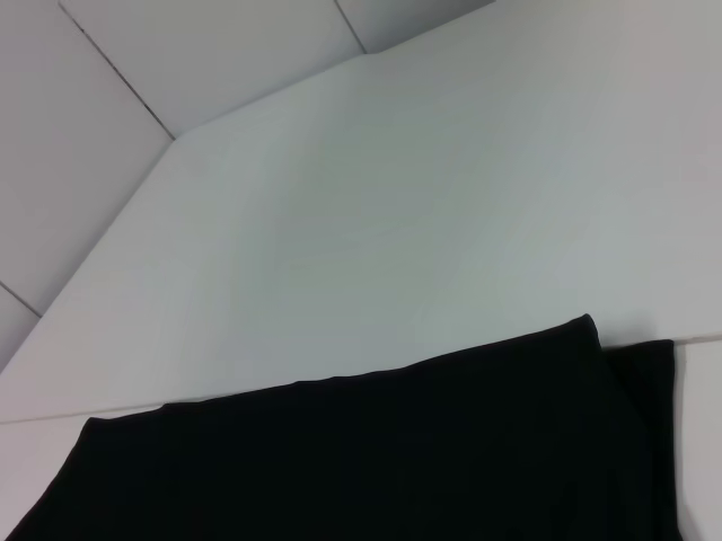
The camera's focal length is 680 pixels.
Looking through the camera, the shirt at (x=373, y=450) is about 43.9 cm away.
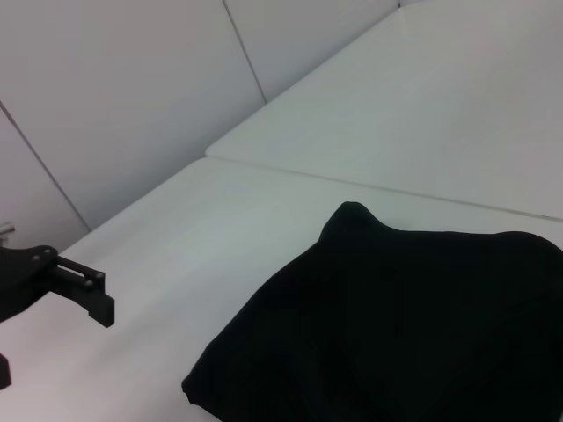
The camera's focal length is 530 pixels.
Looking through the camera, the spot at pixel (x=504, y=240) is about 45.4 cm away.
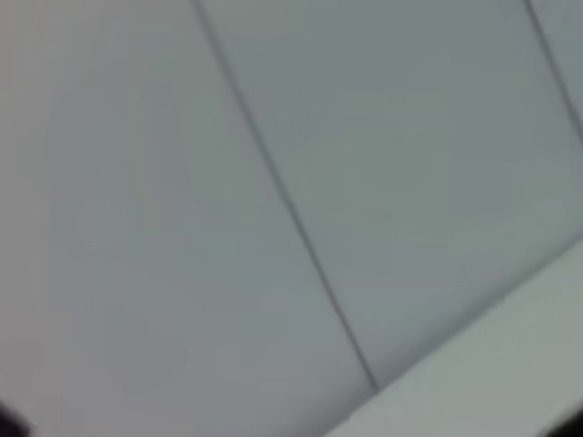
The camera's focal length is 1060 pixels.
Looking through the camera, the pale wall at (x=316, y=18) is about 107.1 cm away.
